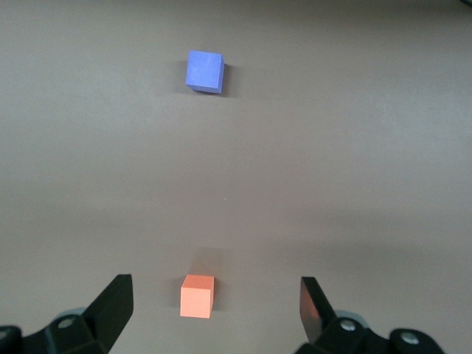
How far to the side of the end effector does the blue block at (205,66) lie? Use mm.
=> 43 millimeters left.
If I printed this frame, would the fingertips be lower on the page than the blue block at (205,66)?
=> Yes.
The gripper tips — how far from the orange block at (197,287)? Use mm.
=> About 446 millimeters.
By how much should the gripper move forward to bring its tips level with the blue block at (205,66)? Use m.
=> About 0.369 meters.
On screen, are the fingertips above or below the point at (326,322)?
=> Above.
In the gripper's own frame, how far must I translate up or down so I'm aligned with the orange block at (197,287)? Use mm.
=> 208 millimeters down.
